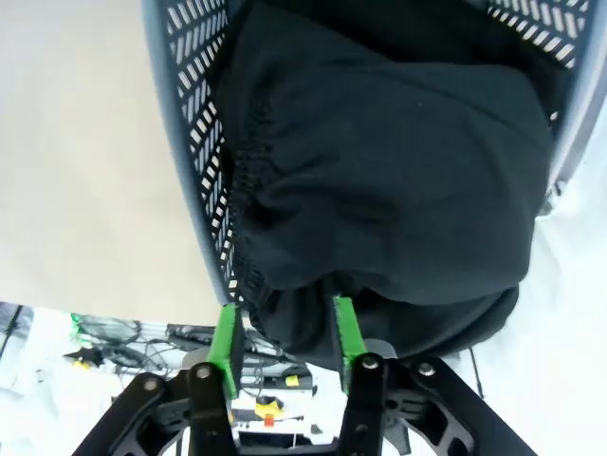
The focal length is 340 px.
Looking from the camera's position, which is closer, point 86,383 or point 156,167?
point 156,167

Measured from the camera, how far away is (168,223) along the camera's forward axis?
0.385 metres

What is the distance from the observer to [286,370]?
1020mm

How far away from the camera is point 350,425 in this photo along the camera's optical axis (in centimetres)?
7.9

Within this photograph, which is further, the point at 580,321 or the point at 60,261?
the point at 580,321

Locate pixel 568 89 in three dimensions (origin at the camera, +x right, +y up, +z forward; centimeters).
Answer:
(14.7, 8.0, 13.8)

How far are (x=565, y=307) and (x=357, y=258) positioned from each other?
1627mm

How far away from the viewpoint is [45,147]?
0.982 feet

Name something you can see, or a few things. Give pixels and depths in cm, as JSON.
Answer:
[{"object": "black cloth bottoms", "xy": [398, 171], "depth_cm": 13.9}]

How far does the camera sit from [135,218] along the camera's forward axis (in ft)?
1.245

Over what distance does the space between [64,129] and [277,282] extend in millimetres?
300

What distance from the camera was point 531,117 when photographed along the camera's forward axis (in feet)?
0.426

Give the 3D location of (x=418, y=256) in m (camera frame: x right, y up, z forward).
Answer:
(0.049, -0.010, 0.142)

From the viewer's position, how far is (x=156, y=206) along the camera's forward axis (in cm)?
36.5

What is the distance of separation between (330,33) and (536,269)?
1.784 meters

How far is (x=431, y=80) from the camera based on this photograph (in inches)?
5.12

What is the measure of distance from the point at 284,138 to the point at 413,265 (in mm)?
79

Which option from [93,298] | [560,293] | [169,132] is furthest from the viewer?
[560,293]
